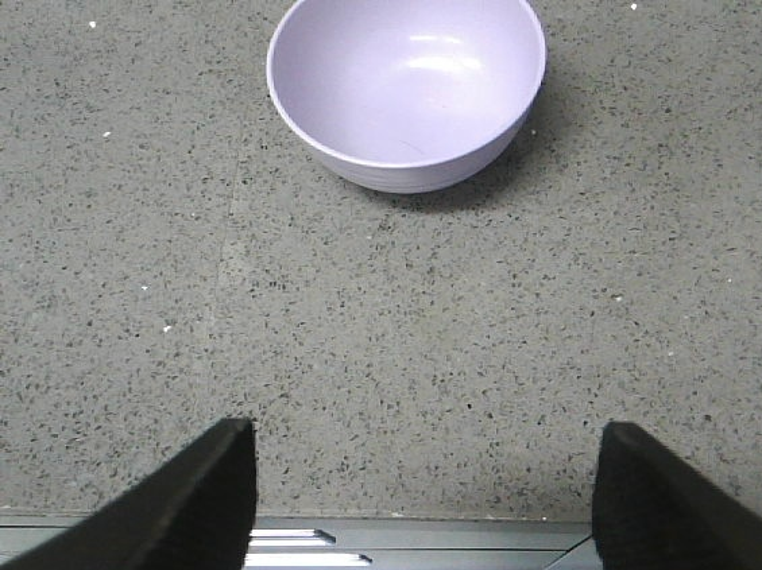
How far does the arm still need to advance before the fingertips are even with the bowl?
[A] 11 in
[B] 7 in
A

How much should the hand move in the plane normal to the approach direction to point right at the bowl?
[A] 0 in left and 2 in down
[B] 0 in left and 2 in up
B

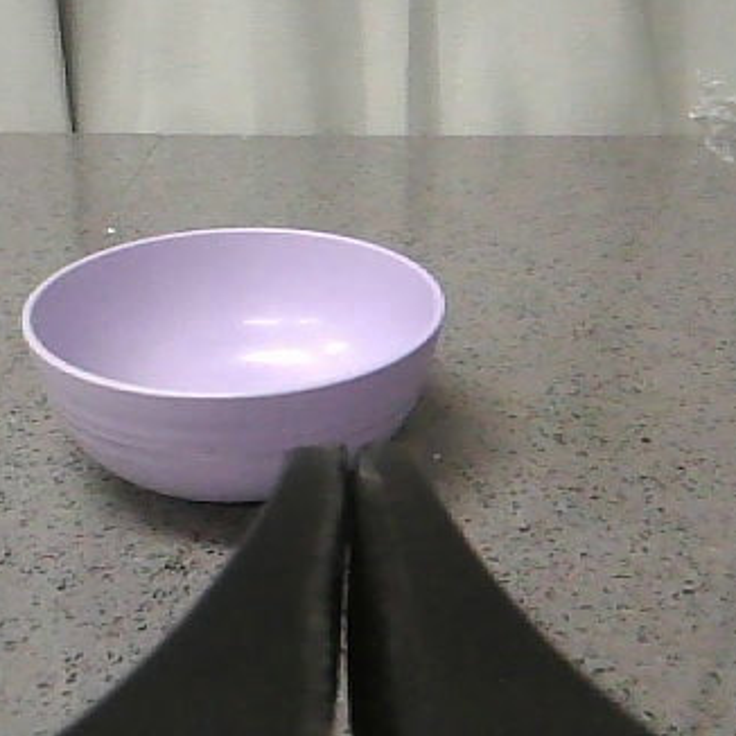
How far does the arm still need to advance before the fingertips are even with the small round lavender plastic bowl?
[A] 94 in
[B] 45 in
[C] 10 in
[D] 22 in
C

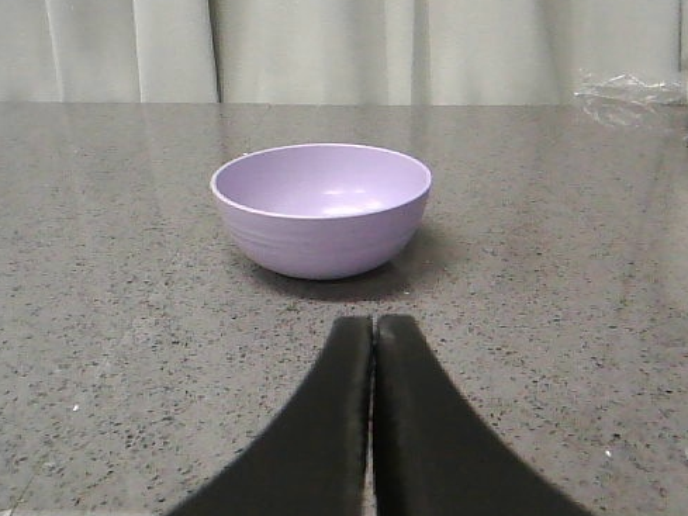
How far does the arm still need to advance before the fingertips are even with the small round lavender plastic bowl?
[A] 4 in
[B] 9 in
B

